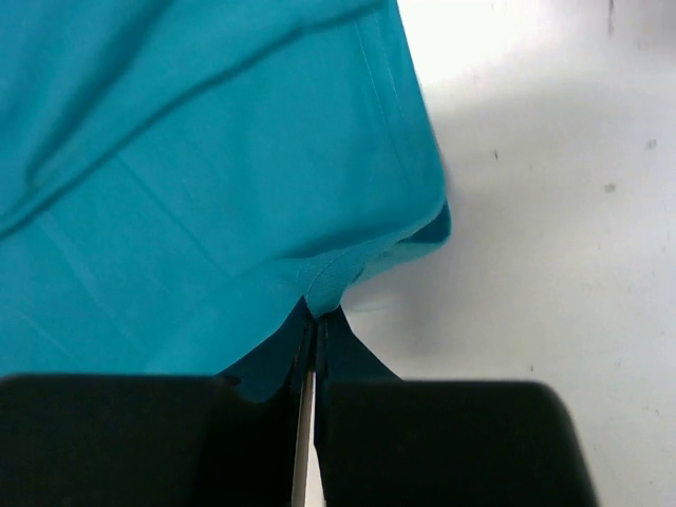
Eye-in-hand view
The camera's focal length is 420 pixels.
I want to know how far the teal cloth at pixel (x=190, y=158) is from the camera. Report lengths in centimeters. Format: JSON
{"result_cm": 21.1}
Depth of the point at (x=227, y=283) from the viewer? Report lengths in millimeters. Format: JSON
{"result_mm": 235}
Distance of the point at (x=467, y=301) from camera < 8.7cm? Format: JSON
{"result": false}
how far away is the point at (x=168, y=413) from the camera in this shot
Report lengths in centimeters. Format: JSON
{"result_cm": 3.2}
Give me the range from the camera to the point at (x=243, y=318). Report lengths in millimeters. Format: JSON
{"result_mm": 236}
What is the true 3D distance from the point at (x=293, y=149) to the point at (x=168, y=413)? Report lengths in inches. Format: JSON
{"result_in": 7.0}
